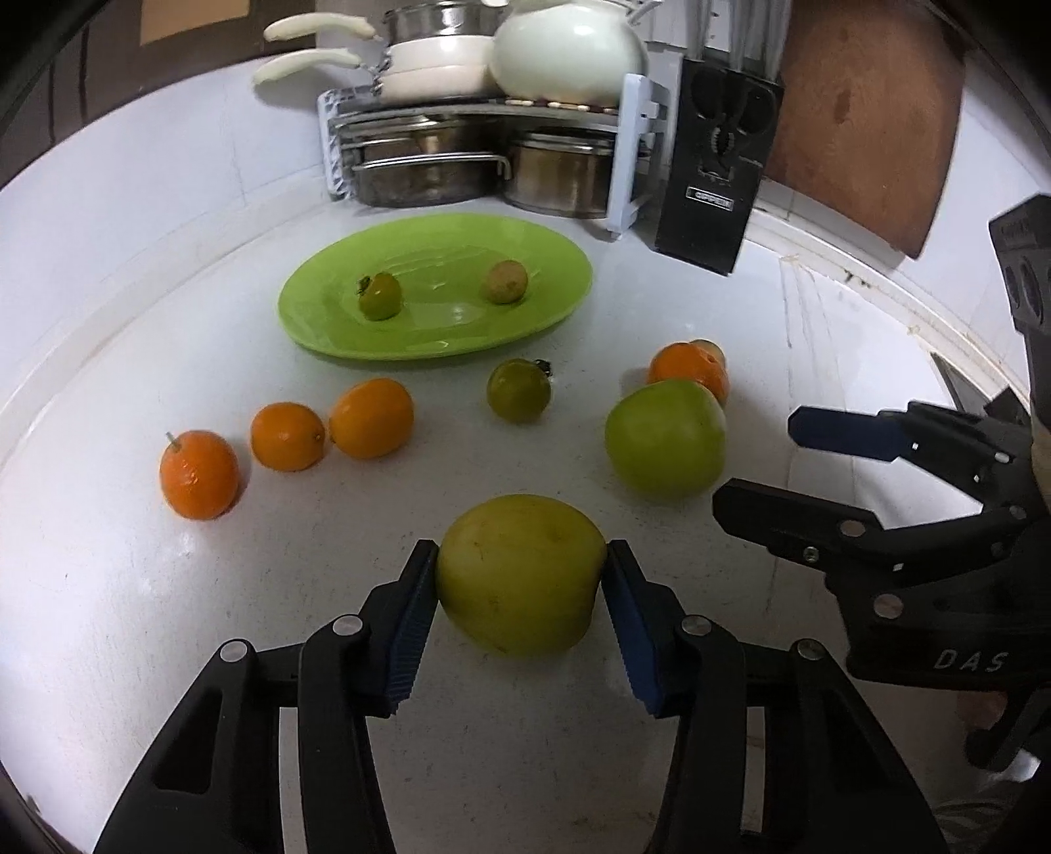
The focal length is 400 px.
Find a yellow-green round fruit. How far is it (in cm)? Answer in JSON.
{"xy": [519, 564], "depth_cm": 9.4}
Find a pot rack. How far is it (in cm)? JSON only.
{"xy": [640, 123], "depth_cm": 25.4}
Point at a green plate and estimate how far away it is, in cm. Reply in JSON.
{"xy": [439, 256], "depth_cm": 29.4}
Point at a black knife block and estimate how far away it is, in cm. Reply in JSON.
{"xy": [716, 203], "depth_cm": 27.8}
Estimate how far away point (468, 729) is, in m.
0.104
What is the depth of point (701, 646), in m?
0.067
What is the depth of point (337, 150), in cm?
38.1
